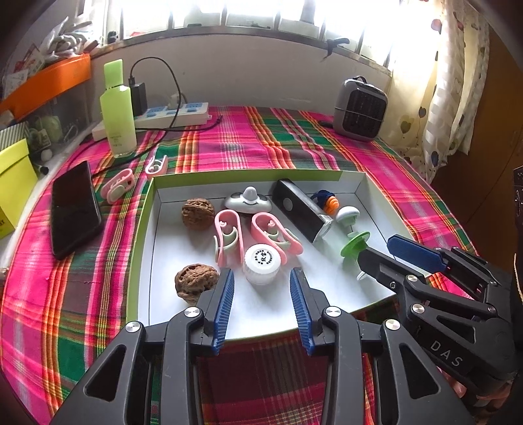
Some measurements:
Question: With x increasing toward the image's left edge, which of the green bottle at column 115, row 101 or the pink clip at column 267, row 230 has the larger x?
Answer: the green bottle

Question: In a depth image where larger numbers mean farther from the camera, which would have the larger value, the power strip at column 193, row 114 or the white cap at column 262, row 262?
Answer: the power strip

Question: To shift the view from the white cap at column 262, row 262 toward the green bottle at column 115, row 101, should the camera pan left or right?
Answer: left

Question: Which way should the camera turn, left or right, for the tray at column 166, row 247 to leave the frame before whatever is at the centre of the current view does?
Answer: right

